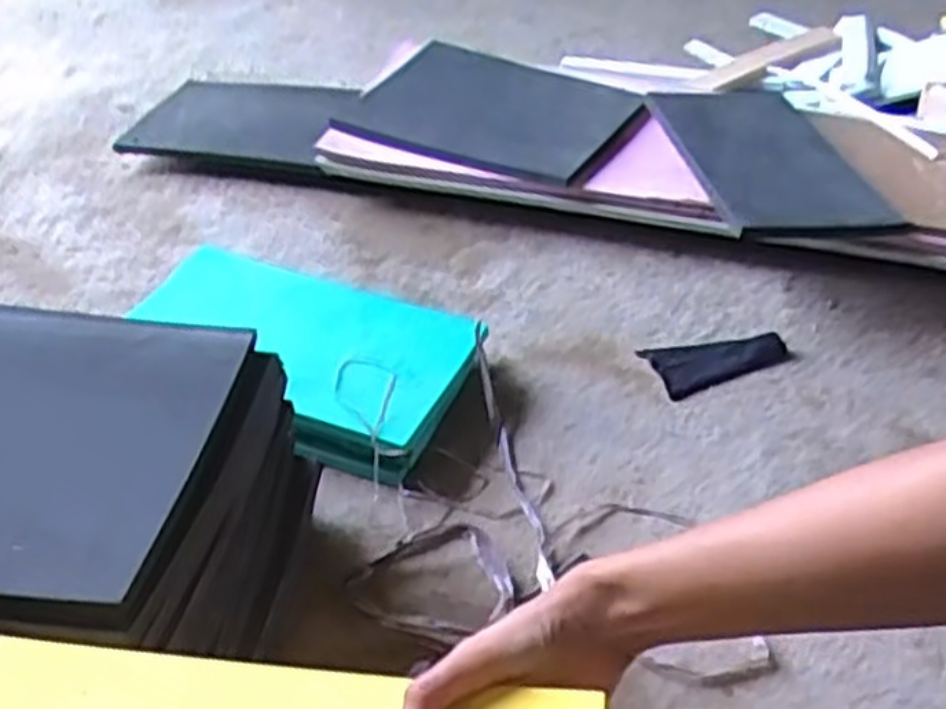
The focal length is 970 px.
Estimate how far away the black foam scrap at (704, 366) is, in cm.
83.9
